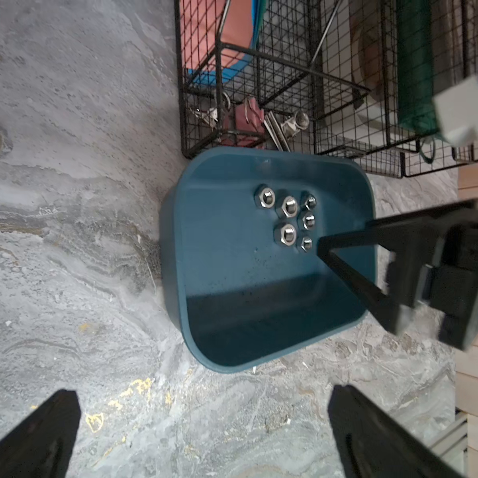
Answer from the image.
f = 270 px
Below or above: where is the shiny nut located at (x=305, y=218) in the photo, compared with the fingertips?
above
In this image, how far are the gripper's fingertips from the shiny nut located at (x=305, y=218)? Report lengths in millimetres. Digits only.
264
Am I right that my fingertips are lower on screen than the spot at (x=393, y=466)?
no
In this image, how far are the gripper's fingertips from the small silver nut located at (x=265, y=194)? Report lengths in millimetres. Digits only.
233
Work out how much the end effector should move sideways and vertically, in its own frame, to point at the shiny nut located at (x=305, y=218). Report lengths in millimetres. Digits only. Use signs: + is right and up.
120, -29
